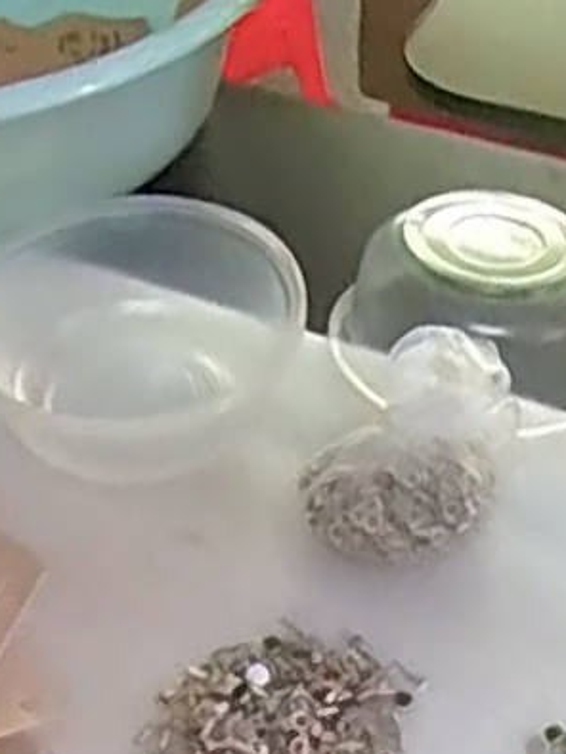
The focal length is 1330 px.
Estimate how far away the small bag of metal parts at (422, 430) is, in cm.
42.2
